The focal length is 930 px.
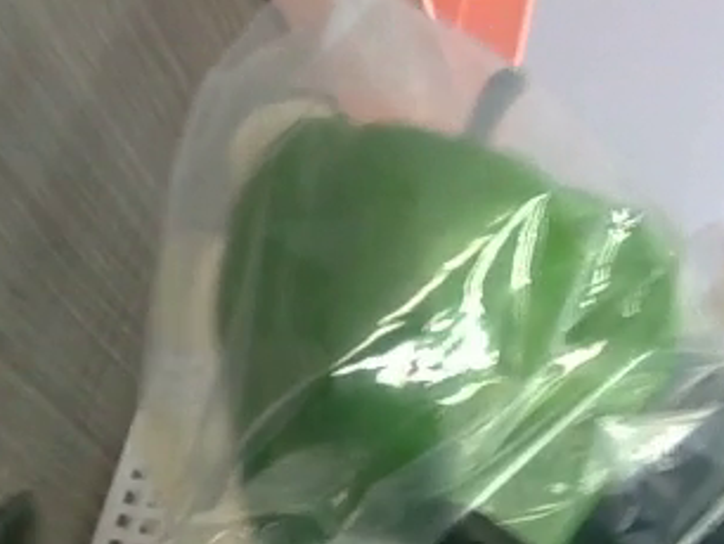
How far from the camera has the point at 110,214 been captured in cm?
36.1

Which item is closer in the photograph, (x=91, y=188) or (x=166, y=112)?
(x=91, y=188)

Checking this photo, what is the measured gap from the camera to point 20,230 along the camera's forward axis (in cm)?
31.5

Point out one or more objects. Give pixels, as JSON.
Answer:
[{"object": "green fruit", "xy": [450, 318]}]

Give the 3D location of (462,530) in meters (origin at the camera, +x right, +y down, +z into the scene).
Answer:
(0.014, 0.037, 0.129)

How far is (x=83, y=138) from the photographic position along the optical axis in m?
0.344

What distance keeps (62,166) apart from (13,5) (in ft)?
0.186

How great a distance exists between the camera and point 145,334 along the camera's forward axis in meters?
0.387

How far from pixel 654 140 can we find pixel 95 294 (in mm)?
579

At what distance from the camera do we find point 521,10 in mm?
580

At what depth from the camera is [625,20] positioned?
726 millimetres

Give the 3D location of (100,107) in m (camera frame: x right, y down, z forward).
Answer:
(-0.099, -0.062, 0.352)

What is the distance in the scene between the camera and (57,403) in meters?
0.336

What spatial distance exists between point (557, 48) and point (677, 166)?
154 millimetres

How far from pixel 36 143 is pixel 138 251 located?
72mm

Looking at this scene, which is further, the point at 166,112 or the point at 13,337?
the point at 166,112

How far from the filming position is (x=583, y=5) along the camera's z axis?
0.727 meters
